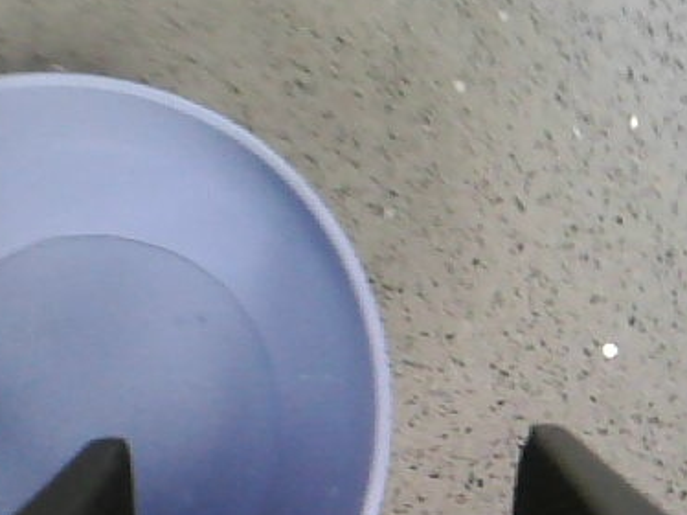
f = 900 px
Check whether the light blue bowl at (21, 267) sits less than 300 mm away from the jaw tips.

Yep

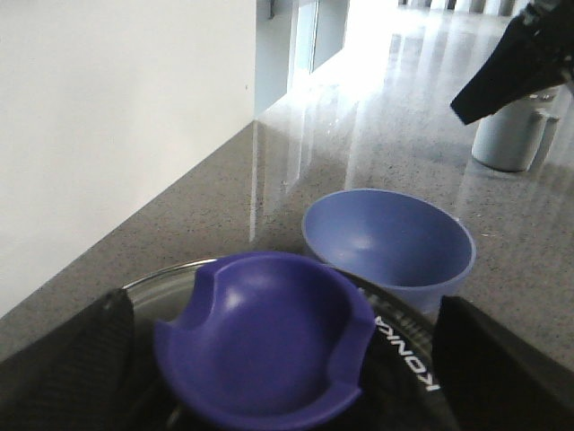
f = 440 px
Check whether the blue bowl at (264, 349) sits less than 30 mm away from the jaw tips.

Yep

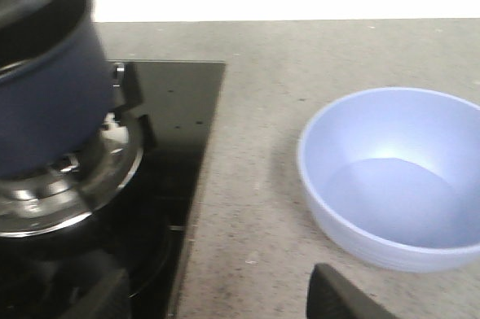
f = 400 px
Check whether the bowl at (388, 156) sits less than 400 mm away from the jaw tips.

Yep

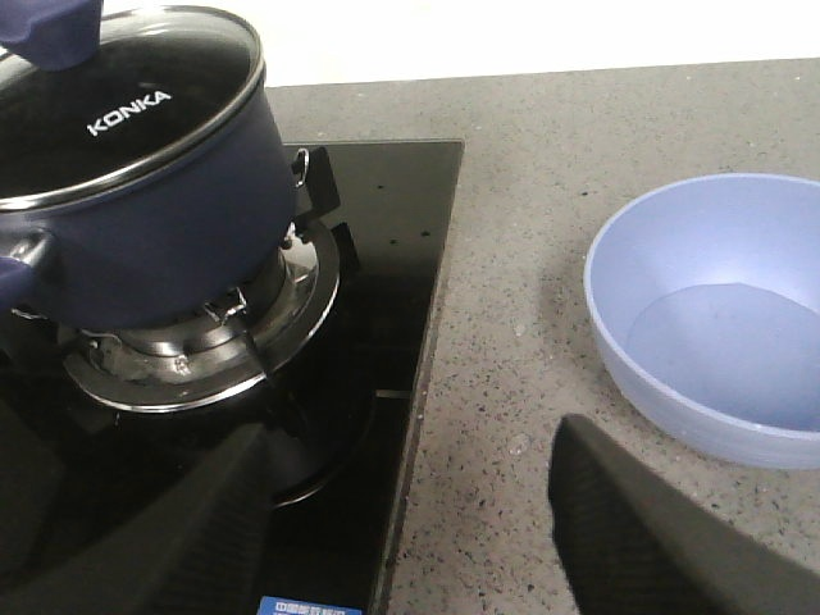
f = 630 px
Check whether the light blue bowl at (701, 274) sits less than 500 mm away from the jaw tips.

Yep

